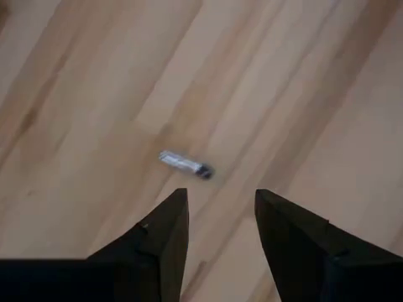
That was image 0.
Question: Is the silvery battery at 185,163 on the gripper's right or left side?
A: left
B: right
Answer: A

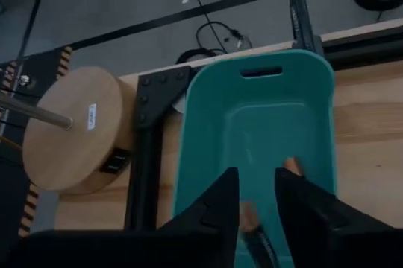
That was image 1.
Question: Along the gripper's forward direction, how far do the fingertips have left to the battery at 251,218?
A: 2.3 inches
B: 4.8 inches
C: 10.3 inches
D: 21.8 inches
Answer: A

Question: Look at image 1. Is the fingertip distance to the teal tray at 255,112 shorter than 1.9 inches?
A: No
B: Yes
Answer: A

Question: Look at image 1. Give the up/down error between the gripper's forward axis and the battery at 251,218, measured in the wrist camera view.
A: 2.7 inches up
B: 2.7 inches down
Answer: B

